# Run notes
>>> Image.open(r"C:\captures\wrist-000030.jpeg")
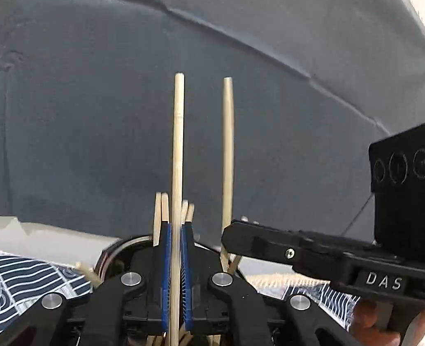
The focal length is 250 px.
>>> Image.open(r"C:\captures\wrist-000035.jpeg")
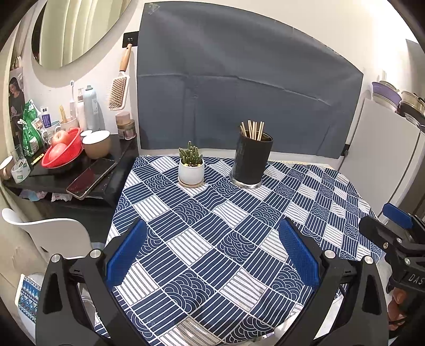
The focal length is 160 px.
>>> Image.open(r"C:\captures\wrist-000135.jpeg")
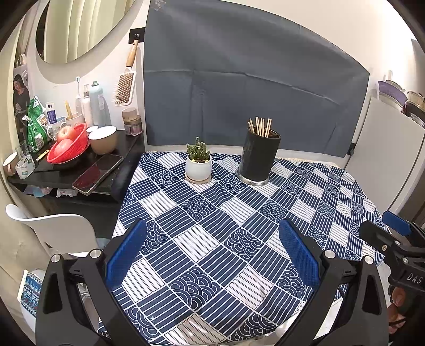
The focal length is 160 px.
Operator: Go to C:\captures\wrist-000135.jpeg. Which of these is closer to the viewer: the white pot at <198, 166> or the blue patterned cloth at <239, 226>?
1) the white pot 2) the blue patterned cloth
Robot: 2
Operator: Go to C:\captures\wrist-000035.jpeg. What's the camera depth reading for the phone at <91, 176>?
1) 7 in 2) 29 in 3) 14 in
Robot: 3
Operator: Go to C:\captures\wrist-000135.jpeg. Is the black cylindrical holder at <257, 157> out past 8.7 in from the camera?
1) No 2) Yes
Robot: 2
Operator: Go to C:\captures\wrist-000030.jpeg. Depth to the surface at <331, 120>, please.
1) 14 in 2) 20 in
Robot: 1
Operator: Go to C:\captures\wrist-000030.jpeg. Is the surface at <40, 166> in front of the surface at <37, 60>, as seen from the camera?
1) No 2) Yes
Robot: 1
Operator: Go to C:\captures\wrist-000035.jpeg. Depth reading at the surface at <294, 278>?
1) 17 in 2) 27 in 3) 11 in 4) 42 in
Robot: 3
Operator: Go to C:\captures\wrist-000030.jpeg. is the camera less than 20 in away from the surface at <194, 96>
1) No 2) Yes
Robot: 2
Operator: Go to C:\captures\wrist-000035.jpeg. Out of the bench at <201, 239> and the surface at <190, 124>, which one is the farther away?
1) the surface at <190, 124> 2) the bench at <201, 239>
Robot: 1
